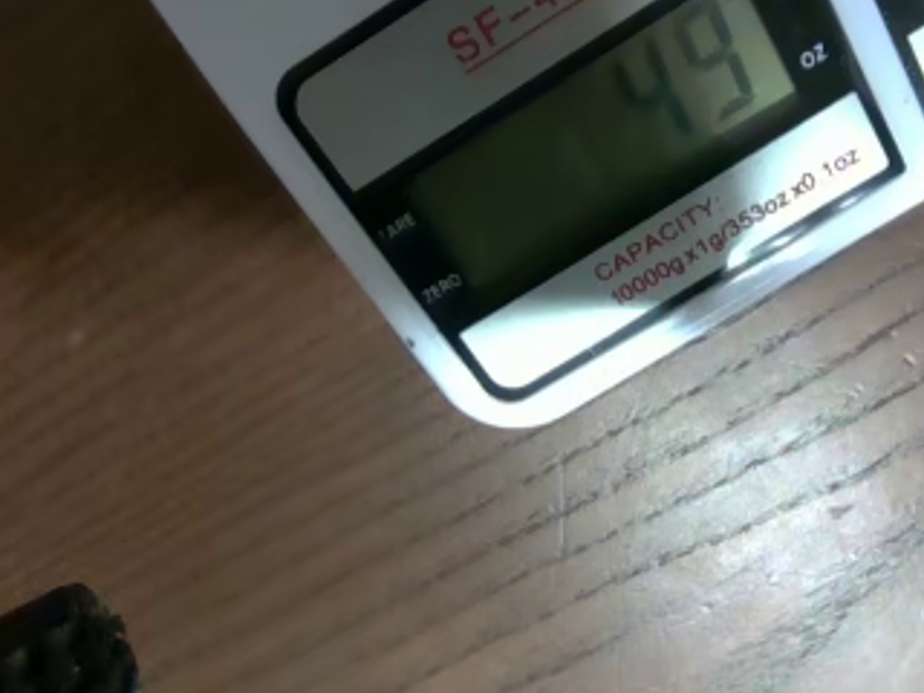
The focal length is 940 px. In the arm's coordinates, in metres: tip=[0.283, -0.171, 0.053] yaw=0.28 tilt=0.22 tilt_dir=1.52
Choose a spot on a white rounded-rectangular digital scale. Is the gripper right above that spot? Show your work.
White rounded-rectangular digital scale: at (610, 44)
Where the gripper would land: (540, 427)
Gap right in the picture ≈ 0.008 m
Gap up in the picture ≈ 0.062 m
Picture right, in the arm's axes = (cos(yaw), sin(yaw)) = (cos(0.28), sin(0.28)) = (0.961, 0.276)
Picture up, in the arm's axes = (-sin(yaw), cos(yaw)) = (-0.276, 0.961)
Move = gap right * picture right + gap up * picture up = 0.008 * (0.961, 0.276) + 0.062 * (-0.276, 0.961) = (-0.009, 0.062) m
Goal = tip + move = (0.283, -0.171) + (-0.009, 0.062) = (0.274, -0.109) m
Length of the move = sqrt((-0.009)^2 + 0.062^2) = 0.063 m
Lined up (within 0.02 m)? 0.063 >= 0.02, so no
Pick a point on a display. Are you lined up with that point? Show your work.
Display: at (526, 194)
Where the gripper would land: (540, 427)
Gap right in the picture ≈ -0.002 m
Gap up in the picture ≈ 0.042 m
Picture right, in the arm's axes = (cos(yaw), sin(yaw)) = (cos(0.28), sin(0.28)) = (0.961, 0.276)
Picture up, in the arm's axes = (-sin(yaw), cos(yaw)) = (-0.276, 0.961)
Move = gap right * picture right + gap up * picture up = -0.002 * (0.961, 0.276) + 0.042 * (-0.276, 0.961) = (-0.014, 0.040) m
Goal = tip + move = (0.283, -0.171) + (-0.014, 0.040) = (0.269, -0.131) m
Length of the move = sqrt((-0.014)^2 + 0.040^2) = 0.042 m
Lined up (within 0.02 m)? 0.042 >= 0.02, so no
